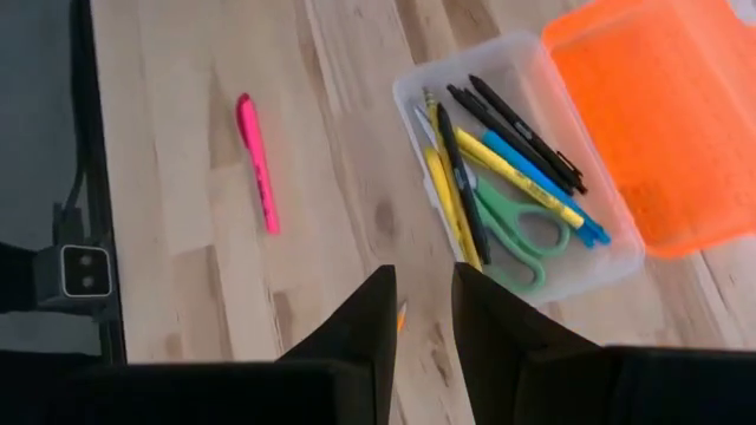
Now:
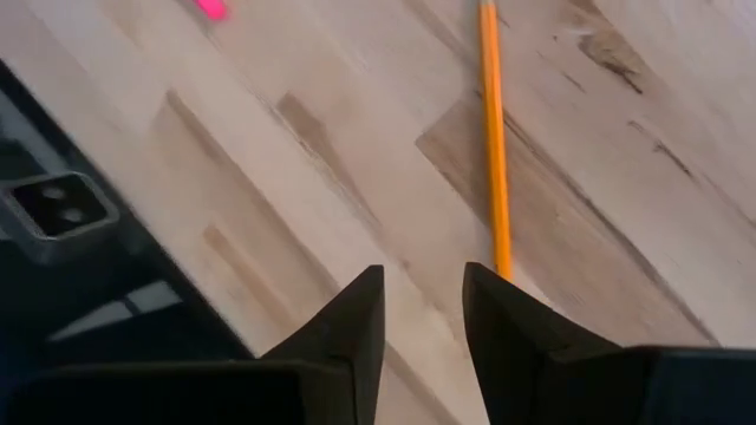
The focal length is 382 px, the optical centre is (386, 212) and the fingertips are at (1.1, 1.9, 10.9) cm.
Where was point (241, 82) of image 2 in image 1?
[261, 269]
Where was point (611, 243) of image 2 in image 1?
out of view
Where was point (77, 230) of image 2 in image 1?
[84, 295]
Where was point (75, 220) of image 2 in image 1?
[86, 286]
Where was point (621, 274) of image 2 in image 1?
out of view
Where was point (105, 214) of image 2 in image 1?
[107, 288]
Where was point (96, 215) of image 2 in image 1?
[99, 288]
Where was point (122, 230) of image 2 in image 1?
[107, 303]
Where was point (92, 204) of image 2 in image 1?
[102, 277]
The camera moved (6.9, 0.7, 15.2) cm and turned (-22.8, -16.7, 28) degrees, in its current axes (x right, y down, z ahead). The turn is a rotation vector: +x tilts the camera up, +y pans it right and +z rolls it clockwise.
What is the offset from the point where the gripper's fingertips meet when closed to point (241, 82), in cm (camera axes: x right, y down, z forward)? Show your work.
Same point in image 1: (261, 269)
Lens distortion: small
Corrected for the turn = (261, 269) rotated by (22.8, 16.7, -28) degrees = (377, 144)
Parallax in x = 377 - 241 = 136 px
Pixels from centre = 377 - 386 = -9 px
Depth = (focal length × move right - pixels from centre × move ahead) / parallax = (382 × 6.9 - (-9) × 15.2) / 136 = (2635.8 - (-136.8)) / 136 = 2772.6 / 136 = 20.4 cm
Right of the camera = (x - centre x) × depth / focal length = (241 - 386) × 20.4 / 382 = -7.7 cm
Down from the camera = (y - centre y) × depth / focal length = (82 - 212) × 20.4 / 382 = -6.9 cm
From the fingertips = (right, down, depth) - fingertips = (-7.7, -6.9, 20.4) - (1.1, 1.9, 10.9) = (-8.8, -8.8, 9.5) cm
If I closed now, would that point be between the fingertips? no
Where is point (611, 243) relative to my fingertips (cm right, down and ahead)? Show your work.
Same point in image 1: out of view, so can't triangulate
Depth by eye ≈ 16.1 cm
Right of the camera = (x - centre x) × depth / focal length = (611 - 386) × 16.1 / 382 = 9.5 cm
Down from the camera = (y - centre y) × depth / focal length = (243 - 212) × 16.1 / 382 = 1.3 cm
From the fingertips = (right, down, depth) - fingertips = (9.5, 1.3, 16.1) - (1.1, 1.9, 10.9) = (8.4, -0.6, 5.2) cm
If I closed now, would that point be between the fingertips? no
